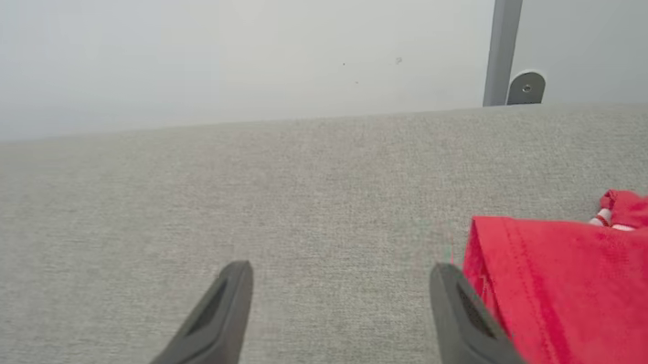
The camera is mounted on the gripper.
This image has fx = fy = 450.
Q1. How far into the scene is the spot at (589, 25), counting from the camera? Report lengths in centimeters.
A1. 54.1 cm

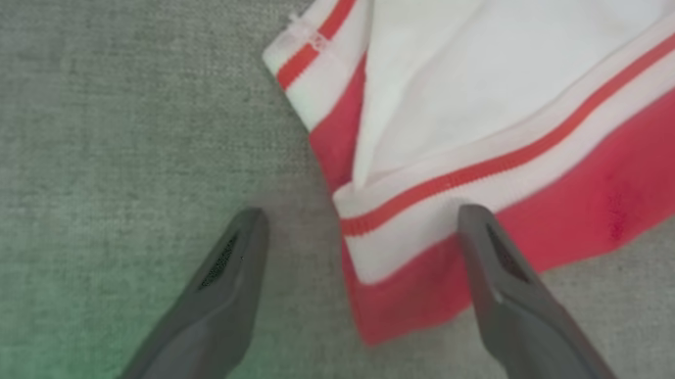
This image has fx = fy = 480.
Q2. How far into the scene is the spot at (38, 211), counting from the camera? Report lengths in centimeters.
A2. 9.4 cm

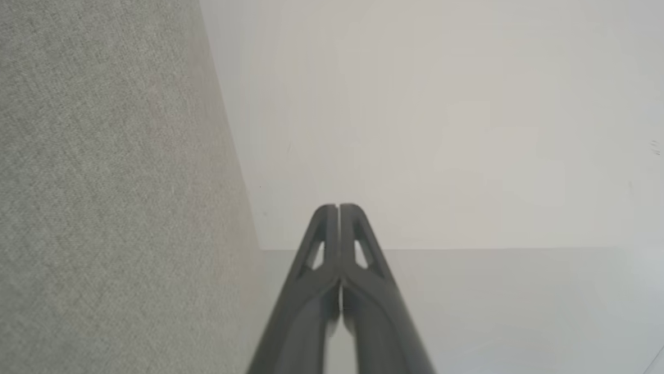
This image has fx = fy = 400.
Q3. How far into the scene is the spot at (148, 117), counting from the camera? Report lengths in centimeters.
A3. 25.8 cm

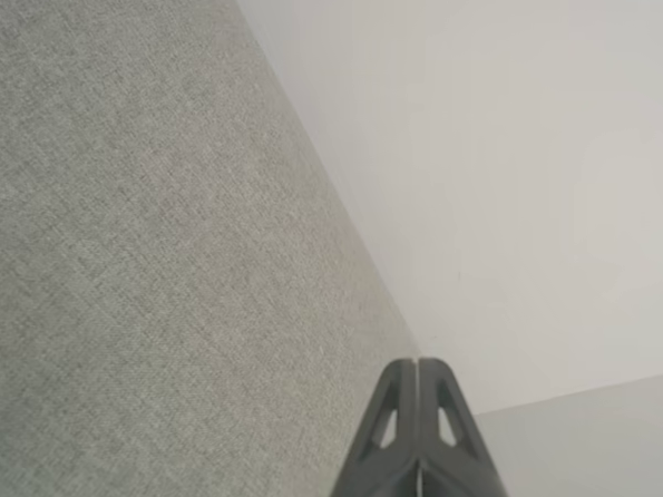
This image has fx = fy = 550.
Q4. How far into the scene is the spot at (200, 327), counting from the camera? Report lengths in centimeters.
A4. 23.1 cm

